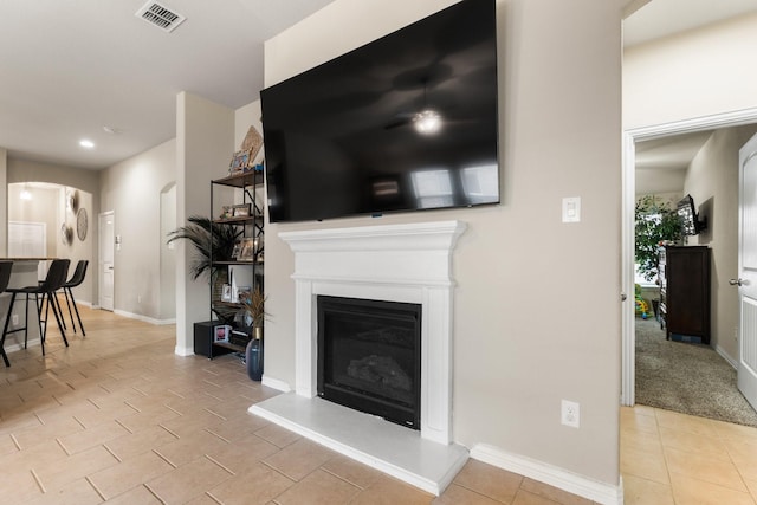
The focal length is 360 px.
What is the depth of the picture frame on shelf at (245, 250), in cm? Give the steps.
Edge pixels: (244, 238), (244, 261)
Actual size ≈ 23.0 cm
Size in pixels = 261 - 238 = 23 px
Depth = focal length × actual size / size in pixels = 360 × 23.0 / 23 = 360.0 cm
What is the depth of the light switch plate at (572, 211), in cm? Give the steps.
Edge pixels: (571, 197), (571, 222)
Actual size ≈ 11.4 cm
Size in pixels = 222 - 197 = 25 px
Depth = focal length × actual size / size in pixels = 360 × 11.4 / 25 = 164.2 cm
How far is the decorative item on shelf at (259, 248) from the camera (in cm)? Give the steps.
Edge pixels: (259, 235), (259, 262)
Actual size ≈ 25.5 cm
Size in pixels = 262 - 235 = 27 px
Depth = focal length × actual size / size in pixels = 360 × 25.5 / 27 = 340.0 cm
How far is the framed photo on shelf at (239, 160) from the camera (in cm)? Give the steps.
Edge pixels: (239, 150), (239, 173)
Actual size ≈ 23.3 cm
Size in pixels = 173 - 150 = 23 px
Depth = focal length × actual size / size in pixels = 360 × 23.3 / 23 = 364.7 cm
